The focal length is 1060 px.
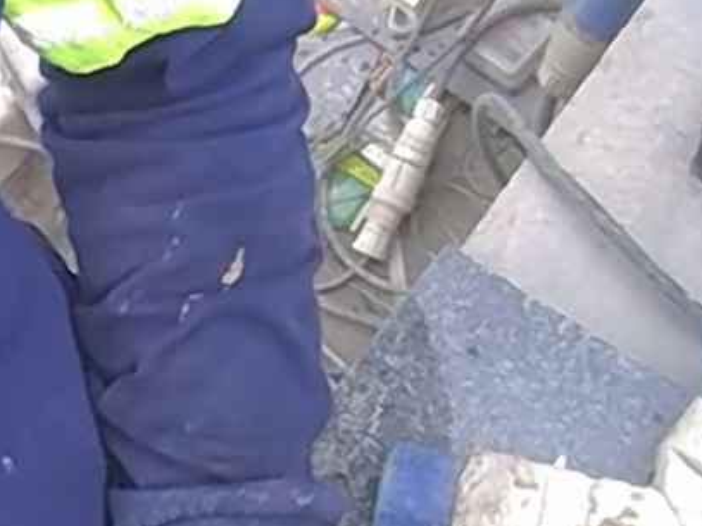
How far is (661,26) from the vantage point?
58.7 centimetres

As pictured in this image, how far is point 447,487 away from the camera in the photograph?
42.4 cm

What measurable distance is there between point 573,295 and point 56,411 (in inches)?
11.11

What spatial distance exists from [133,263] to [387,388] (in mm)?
169

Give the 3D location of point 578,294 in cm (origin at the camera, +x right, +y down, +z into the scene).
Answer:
(11.6, 1.6, 53.5)

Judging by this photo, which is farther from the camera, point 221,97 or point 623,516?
point 623,516

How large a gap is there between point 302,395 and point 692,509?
6.49 inches

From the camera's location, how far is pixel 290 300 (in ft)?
1.203

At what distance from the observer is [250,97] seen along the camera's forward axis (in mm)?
365

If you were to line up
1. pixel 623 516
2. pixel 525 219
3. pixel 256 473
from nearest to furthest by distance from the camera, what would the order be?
pixel 256 473
pixel 623 516
pixel 525 219

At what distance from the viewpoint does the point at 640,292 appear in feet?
1.720

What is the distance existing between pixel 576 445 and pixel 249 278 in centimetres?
18.6

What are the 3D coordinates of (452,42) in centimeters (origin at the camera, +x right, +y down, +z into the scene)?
(13.1, -28.4, 135.4)

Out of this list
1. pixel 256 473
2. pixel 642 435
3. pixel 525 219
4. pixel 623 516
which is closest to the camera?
pixel 256 473

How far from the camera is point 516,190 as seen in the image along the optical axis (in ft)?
1.837

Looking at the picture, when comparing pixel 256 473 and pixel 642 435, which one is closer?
pixel 256 473

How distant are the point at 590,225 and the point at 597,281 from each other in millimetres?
30

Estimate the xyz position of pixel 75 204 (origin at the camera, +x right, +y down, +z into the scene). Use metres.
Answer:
(-0.095, -0.021, 0.384)

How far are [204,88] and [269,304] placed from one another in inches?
2.92

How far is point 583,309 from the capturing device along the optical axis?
531mm

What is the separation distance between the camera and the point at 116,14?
324 mm

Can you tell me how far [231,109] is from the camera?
361mm

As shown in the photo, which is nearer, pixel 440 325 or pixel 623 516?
pixel 623 516
